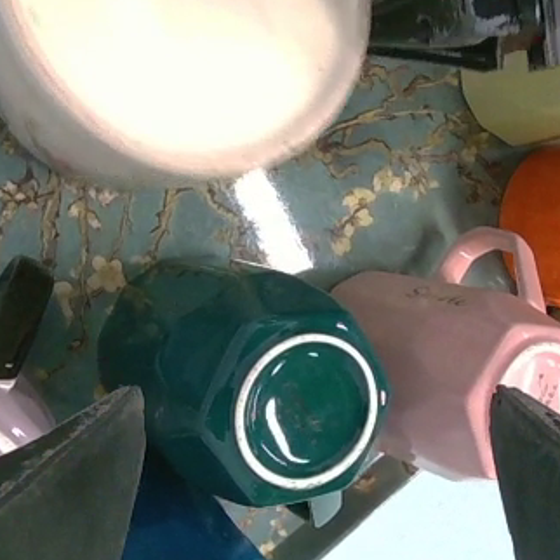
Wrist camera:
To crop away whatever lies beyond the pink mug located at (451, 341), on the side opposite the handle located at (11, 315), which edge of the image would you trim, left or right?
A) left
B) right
B)
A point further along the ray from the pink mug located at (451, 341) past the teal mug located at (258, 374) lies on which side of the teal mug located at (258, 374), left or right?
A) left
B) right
A)
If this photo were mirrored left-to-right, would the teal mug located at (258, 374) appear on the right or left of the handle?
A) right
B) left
B)
